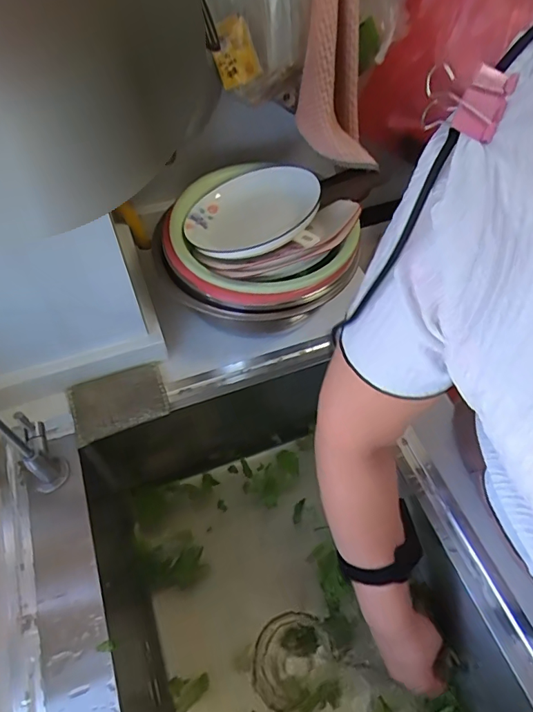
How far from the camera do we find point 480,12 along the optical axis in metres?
0.54

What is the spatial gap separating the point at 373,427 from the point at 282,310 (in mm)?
214

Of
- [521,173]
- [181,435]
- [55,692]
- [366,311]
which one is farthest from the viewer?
[181,435]

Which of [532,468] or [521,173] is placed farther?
[532,468]

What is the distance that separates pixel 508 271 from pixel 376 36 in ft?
1.60

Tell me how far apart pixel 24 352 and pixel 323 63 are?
49.1 centimetres

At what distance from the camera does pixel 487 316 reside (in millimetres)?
257

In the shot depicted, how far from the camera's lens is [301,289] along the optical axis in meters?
0.56

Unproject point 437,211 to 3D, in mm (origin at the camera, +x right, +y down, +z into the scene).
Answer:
(84, -71, 233)

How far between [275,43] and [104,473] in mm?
602

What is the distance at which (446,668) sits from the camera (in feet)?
1.80

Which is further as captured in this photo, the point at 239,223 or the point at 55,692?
the point at 239,223

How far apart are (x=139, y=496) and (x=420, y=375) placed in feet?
1.76

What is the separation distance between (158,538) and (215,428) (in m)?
0.18

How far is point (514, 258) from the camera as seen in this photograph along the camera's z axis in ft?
0.78

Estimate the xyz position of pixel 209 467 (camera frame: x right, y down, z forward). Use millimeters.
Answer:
(-91, 179, 756)

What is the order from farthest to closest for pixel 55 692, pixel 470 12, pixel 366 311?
1. pixel 470 12
2. pixel 55 692
3. pixel 366 311

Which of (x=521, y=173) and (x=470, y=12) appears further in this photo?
(x=470, y=12)

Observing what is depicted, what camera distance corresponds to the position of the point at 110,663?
1.477 ft

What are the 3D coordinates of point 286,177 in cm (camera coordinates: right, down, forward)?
(2.7, -23.4, 62.0)

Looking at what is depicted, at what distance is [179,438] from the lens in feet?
2.44

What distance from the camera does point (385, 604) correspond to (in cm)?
46.4

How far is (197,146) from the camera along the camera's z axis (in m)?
0.70
